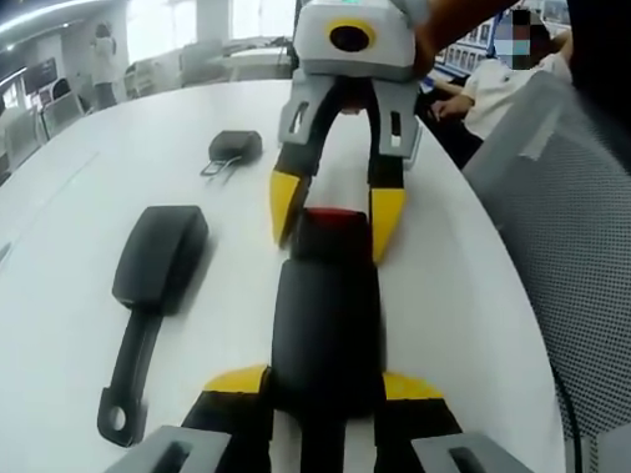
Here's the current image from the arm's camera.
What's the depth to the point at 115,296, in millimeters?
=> about 125 millimeters
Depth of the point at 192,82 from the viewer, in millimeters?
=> about 3004 millimeters
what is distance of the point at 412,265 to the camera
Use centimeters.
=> about 17.9 centimeters
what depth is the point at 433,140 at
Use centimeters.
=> about 36.5 centimeters
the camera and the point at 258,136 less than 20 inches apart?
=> yes
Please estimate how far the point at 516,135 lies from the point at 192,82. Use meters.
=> about 4.000 meters
